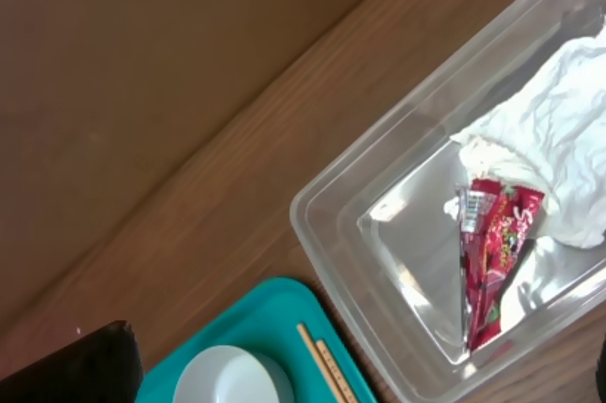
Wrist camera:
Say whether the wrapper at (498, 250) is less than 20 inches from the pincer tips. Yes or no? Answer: yes
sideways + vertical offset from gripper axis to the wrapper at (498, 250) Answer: right: 3.8 inches and down: 5.1 inches
